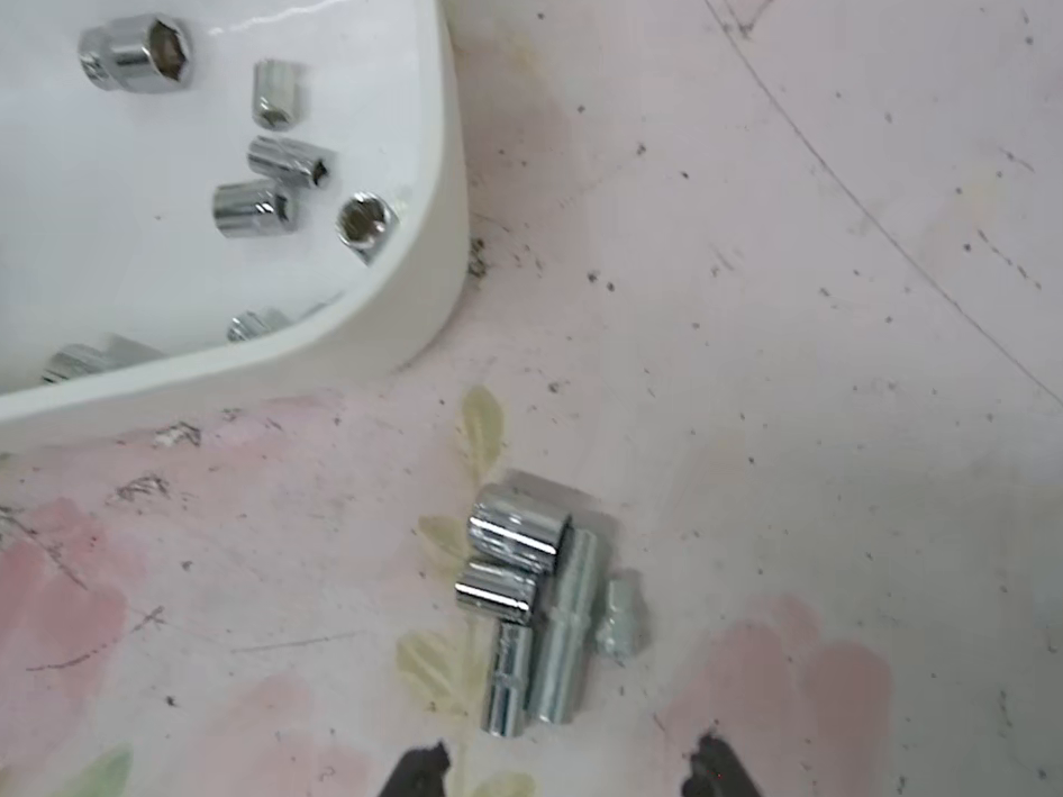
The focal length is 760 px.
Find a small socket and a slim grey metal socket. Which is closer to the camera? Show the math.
Small socket: pixel (254, 210), depth ≈ 25.4 cm
Slim grey metal socket: pixel (554, 697), depth ≈ 20.1 cm
Depths: 20.1 < 25.4
Answer: slim grey metal socket
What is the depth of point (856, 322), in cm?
21.5
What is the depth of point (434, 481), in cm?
22.5
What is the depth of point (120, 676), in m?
0.226
